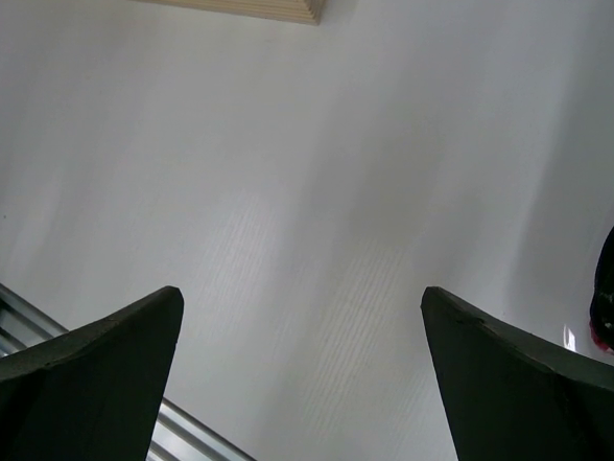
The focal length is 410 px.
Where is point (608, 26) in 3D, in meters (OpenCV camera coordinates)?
(0.237, -0.160, 0.320)

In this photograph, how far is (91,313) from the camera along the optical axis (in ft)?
1.517

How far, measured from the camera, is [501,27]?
0.348 m

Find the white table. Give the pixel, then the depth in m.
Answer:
[322, 175], 0.386 m

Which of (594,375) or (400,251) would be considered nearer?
(594,375)

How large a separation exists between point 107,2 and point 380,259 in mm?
474

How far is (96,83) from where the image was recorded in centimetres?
50.7

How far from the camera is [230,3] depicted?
42.8 cm

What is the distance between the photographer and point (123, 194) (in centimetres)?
46.9

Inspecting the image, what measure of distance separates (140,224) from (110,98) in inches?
6.53

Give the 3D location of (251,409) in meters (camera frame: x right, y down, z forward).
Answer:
(-0.052, 0.168, 0.379)

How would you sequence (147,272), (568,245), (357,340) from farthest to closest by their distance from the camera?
(147,272) → (357,340) → (568,245)

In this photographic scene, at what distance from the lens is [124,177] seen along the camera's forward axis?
471 millimetres

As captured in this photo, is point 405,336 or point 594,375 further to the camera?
point 405,336

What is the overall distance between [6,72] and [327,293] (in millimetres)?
553

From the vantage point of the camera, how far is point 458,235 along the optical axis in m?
0.337

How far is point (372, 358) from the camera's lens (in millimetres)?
348

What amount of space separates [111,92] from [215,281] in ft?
0.903
